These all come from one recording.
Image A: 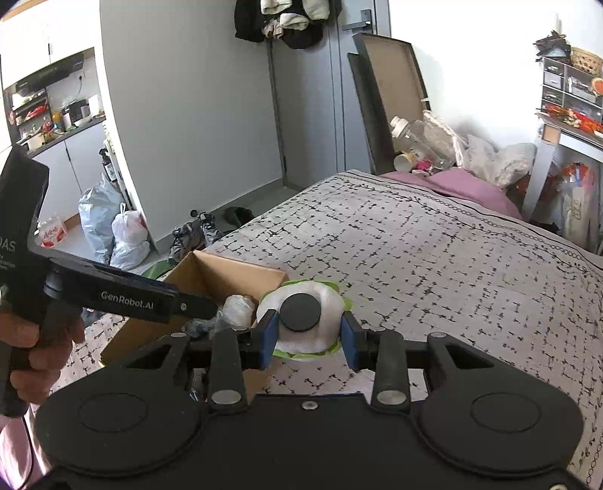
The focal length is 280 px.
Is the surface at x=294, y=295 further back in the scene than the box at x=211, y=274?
No

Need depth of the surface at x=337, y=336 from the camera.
I'd estimate 14.0 cm.

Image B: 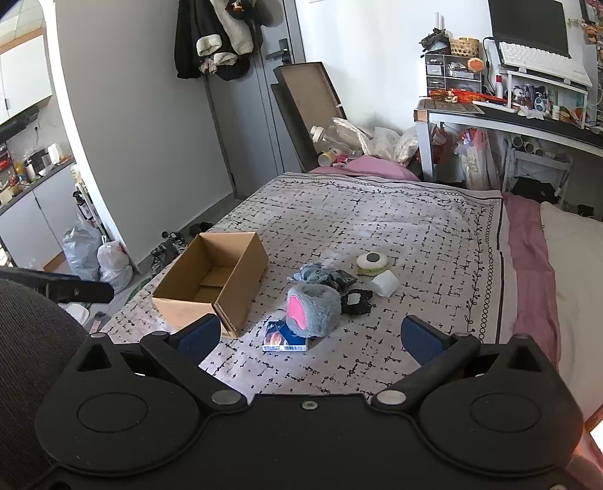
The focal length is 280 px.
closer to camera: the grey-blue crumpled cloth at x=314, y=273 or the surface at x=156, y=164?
Going with the grey-blue crumpled cloth at x=314, y=273.

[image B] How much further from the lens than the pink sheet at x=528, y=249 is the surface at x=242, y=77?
Looks like 95.7 cm.

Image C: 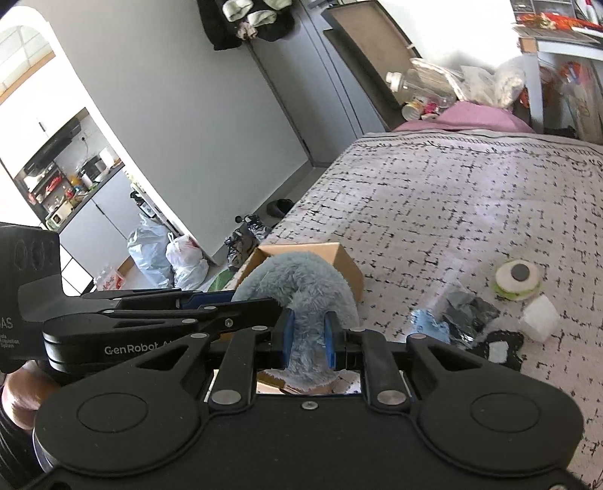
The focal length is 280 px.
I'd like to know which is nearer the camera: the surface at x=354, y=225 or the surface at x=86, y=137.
The surface at x=354, y=225 is closer to the camera.

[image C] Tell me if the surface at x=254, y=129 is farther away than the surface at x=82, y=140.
No

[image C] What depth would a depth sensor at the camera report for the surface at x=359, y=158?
I'd say 69.1 cm.

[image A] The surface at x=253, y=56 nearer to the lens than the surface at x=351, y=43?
No

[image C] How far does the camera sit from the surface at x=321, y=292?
14.6 cm, roughly.

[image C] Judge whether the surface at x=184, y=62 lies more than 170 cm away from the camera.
No

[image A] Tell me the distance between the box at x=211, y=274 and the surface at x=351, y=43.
It comes to 121.9 cm.

